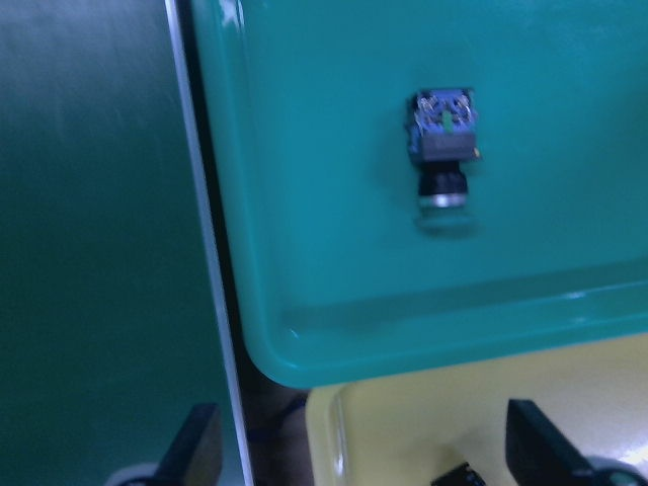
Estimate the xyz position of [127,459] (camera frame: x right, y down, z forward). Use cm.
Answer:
(-10.0, 10.8, 22.9)

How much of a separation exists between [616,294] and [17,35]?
369mm

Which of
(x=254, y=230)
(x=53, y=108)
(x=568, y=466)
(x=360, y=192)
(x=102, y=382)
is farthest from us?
(x=360, y=192)

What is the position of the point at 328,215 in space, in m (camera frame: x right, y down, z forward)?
(-0.001, -0.016, 0.294)

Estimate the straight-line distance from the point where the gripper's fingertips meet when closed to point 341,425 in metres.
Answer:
0.172

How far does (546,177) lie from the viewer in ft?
1.002

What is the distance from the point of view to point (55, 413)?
221 millimetres

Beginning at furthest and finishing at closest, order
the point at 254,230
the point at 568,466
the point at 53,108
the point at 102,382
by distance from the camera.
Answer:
the point at 254,230, the point at 102,382, the point at 53,108, the point at 568,466

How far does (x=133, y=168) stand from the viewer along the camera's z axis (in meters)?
0.205

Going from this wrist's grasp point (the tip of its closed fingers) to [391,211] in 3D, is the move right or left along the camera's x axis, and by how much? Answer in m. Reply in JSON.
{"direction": "right", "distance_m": 0.028}

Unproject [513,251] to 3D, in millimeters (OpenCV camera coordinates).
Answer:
(122, 8, 312)

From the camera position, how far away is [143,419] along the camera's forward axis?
22.7 cm

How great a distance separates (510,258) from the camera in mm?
312

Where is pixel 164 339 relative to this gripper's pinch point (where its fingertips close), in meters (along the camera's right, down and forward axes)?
(-0.089, -0.013, 0.062)

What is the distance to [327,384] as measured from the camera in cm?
28.2

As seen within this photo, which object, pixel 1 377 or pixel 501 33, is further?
pixel 501 33

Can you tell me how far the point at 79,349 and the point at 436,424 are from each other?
0.770ft

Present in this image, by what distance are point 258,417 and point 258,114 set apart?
19.8 centimetres

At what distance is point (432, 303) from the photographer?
31.1cm

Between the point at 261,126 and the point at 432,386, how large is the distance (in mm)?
207

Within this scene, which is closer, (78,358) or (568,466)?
(568,466)

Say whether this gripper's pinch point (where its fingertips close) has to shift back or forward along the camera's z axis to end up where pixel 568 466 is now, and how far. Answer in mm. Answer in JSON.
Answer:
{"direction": "back", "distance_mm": 50}

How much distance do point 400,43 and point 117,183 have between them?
181 millimetres

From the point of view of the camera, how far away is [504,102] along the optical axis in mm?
294

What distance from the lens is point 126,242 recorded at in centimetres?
21.1

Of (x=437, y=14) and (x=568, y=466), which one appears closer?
(x=568, y=466)

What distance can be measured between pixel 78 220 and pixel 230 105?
0.323 feet
